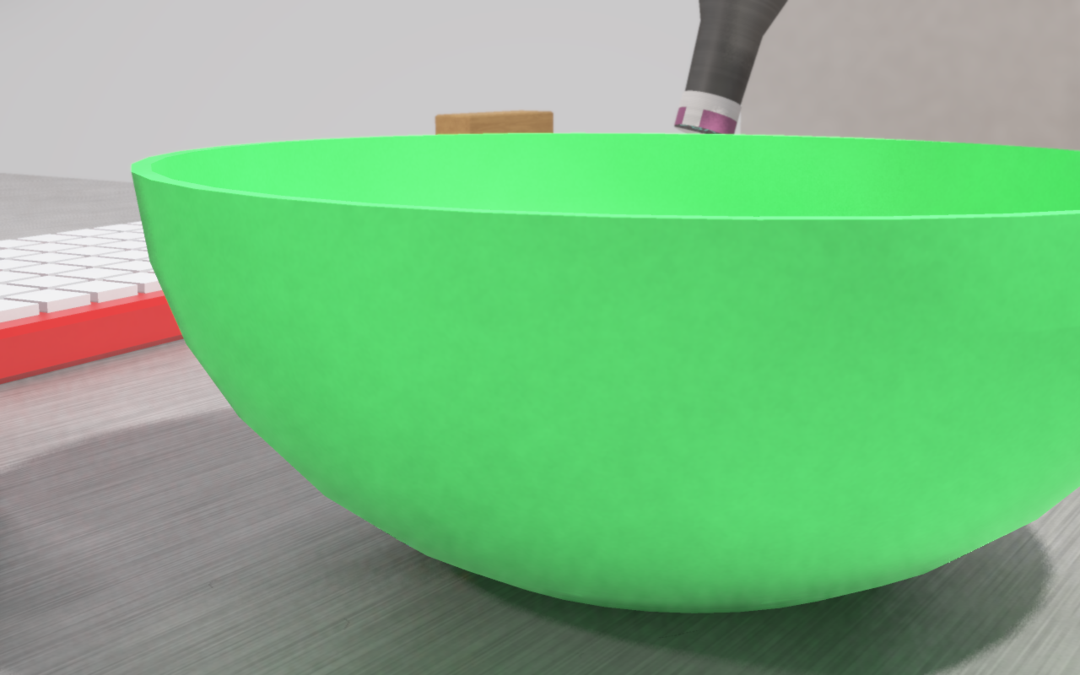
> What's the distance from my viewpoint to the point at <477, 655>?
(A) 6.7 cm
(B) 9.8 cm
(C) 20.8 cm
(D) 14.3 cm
C
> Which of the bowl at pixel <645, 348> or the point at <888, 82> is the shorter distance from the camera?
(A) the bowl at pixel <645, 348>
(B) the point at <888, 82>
A
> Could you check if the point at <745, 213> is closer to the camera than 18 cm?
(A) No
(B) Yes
A
